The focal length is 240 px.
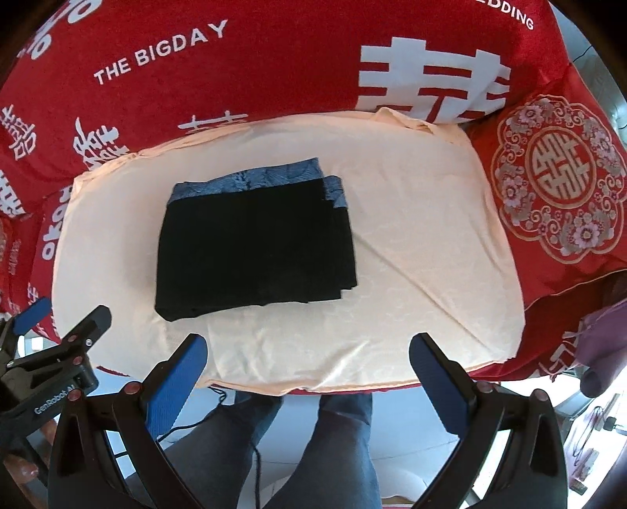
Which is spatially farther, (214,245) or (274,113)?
(274,113)

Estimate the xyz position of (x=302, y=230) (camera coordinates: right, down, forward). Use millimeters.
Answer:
(-6, -47, 301)

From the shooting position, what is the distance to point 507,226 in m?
0.32

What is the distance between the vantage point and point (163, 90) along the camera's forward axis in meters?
0.31

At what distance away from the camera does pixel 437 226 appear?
1.177ft

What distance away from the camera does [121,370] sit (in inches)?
15.12

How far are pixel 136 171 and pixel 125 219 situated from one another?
132 millimetres

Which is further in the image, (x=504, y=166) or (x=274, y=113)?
(x=274, y=113)

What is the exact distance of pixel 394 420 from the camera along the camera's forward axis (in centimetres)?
81.5

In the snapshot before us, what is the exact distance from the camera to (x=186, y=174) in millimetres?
437

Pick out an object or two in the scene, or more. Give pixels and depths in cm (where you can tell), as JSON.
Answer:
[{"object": "red pillow", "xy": [557, 176]}, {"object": "thin black cable", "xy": [221, 395]}, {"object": "pants", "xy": [255, 243], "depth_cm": 30.4}]

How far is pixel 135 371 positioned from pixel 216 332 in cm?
25.5

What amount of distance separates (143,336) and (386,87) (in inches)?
25.67

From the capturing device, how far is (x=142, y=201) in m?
0.43

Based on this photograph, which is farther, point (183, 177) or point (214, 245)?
point (183, 177)

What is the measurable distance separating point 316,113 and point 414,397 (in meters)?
1.04

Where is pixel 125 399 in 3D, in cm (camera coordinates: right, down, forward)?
(-6.7, 4.9, 6.0)

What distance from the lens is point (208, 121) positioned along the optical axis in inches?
15.02
